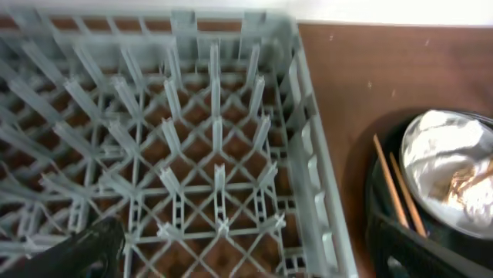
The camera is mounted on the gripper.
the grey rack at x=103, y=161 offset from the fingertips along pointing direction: 202 millimeters
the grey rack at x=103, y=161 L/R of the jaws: left
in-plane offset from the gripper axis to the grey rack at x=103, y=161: 184 millimeters left; 94 millimeters down
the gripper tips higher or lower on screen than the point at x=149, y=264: higher
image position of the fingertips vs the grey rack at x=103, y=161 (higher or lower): lower
